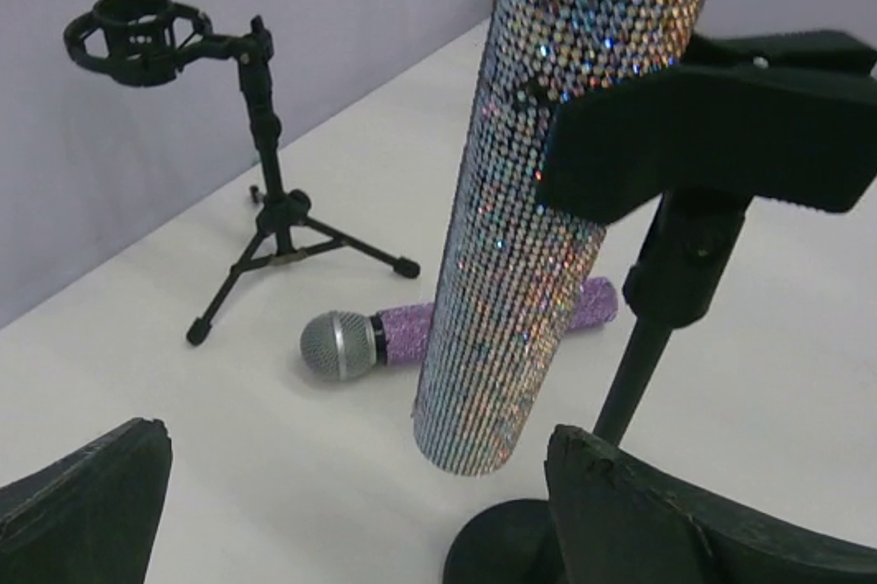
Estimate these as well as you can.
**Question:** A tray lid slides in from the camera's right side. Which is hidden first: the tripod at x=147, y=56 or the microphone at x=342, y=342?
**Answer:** the microphone

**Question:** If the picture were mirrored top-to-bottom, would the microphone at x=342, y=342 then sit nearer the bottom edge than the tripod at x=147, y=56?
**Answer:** no

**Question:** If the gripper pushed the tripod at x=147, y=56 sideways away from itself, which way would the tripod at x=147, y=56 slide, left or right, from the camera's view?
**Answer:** left

